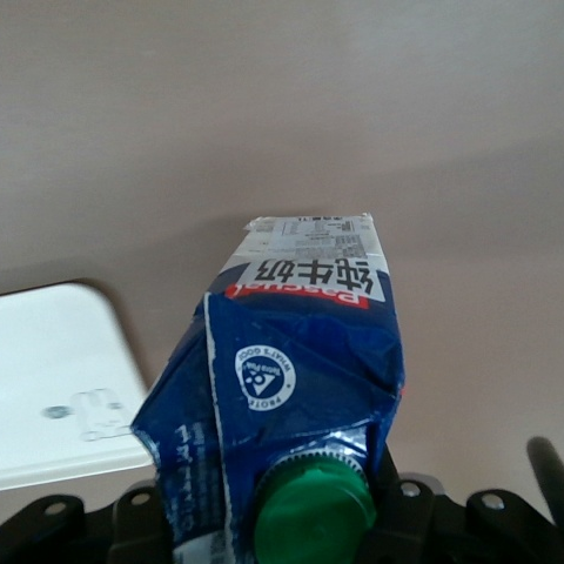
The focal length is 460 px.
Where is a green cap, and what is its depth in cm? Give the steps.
Position in the image: (321, 511)
Edge pixels: (257, 509), (375, 509)
Size in the image = 375 - 257 = 118 px
Actual size ≈ 2.8 cm
Depth = focal length × actual size / size in the image = 460 × 2.8 / 118 = 10.9 cm
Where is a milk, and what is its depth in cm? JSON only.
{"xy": [299, 351], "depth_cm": 12.2}
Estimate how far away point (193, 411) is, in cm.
11.2
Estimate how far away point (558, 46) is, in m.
0.350
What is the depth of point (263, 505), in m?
0.106
